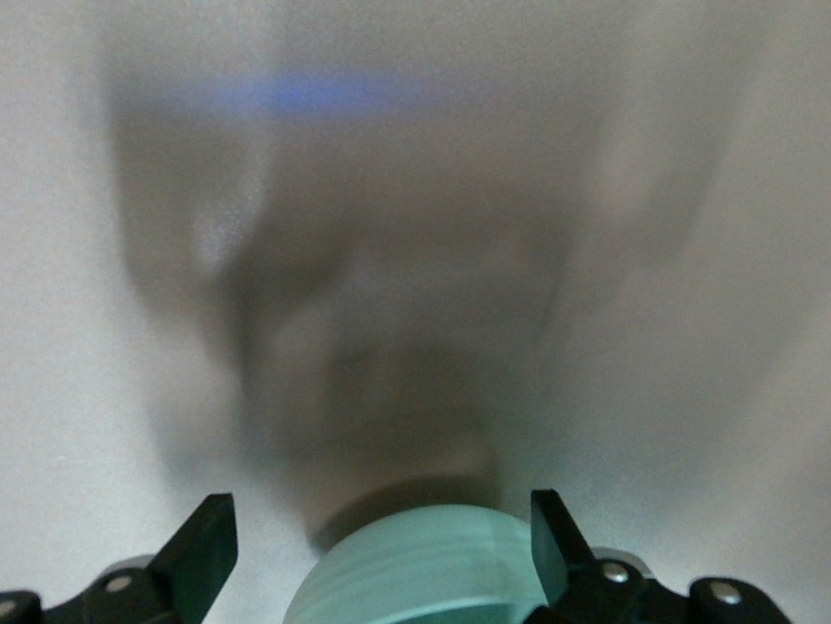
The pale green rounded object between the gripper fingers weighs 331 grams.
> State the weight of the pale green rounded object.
The pale green rounded object weighs 331 grams.
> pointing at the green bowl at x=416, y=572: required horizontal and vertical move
right 1.0 cm and down 2.0 cm
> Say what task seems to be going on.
Picking up or placing a bowl
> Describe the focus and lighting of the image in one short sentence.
The image is slightly soft and grainy, with blurry shadows and reflections across the grey surface.
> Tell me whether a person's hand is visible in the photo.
No, none is visible.
